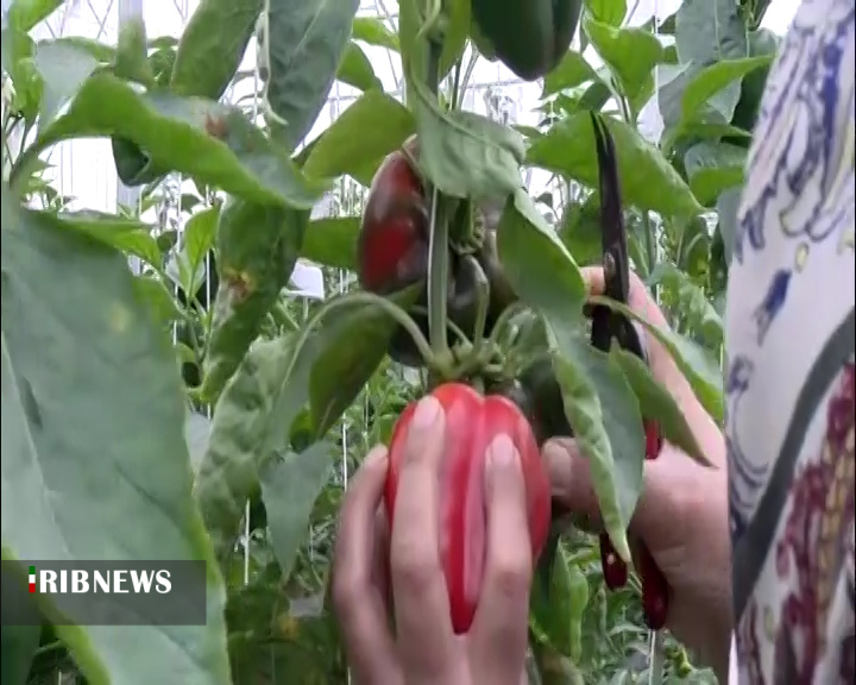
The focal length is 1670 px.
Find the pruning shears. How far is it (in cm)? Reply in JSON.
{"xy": [634, 345], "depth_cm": 63.4}
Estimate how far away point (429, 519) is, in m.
0.548
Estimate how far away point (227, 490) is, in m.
0.571
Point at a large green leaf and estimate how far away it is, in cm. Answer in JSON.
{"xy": [579, 362], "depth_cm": 55.9}
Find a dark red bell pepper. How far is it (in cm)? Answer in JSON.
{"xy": [470, 485], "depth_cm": 56.4}
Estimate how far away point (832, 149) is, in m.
0.490
